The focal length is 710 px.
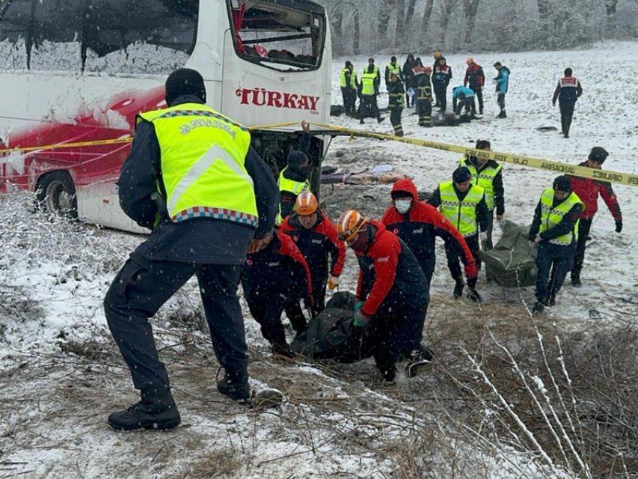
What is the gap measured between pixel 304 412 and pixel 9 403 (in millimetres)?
1498

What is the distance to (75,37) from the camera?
880 cm

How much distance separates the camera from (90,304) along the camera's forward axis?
16.5 ft

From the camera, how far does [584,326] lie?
644 centimetres

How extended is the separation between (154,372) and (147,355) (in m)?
0.08

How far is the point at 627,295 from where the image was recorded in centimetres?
792

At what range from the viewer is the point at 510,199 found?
463 inches

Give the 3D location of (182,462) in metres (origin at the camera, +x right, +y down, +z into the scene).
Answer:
(-0.58, 0.94, 3.03)

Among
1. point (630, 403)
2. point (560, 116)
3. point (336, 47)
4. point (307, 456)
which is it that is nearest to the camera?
point (307, 456)

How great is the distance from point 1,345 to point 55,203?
221 inches

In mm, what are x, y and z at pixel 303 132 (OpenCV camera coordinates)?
(-202, -1393, 9235)

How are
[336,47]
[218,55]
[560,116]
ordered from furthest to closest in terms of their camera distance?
[336,47], [560,116], [218,55]

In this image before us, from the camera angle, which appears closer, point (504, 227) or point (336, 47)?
point (504, 227)

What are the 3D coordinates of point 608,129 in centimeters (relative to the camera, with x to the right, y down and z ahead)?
(740, -282, 1799)

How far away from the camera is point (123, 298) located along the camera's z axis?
3268 mm

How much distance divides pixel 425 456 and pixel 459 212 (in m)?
4.97

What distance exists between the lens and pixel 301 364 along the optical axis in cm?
506

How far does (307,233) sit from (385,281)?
3.55 ft

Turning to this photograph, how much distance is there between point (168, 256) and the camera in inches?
125

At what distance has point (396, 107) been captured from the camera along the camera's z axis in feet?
62.6

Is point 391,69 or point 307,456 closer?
point 307,456

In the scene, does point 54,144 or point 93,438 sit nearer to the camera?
point 93,438

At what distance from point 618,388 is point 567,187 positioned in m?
3.29
